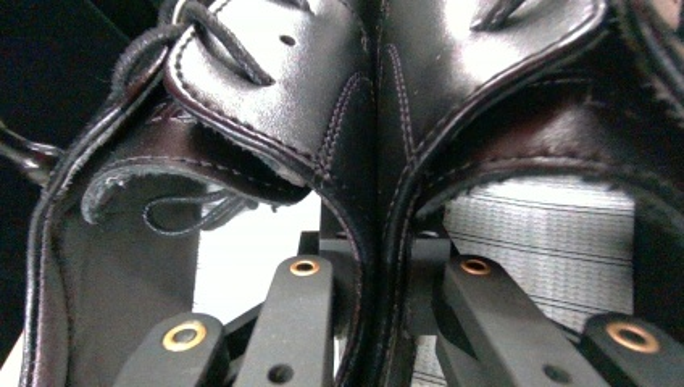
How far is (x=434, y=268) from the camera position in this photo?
0.08 m

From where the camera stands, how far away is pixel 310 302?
0.06m

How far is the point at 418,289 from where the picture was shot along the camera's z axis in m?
0.08
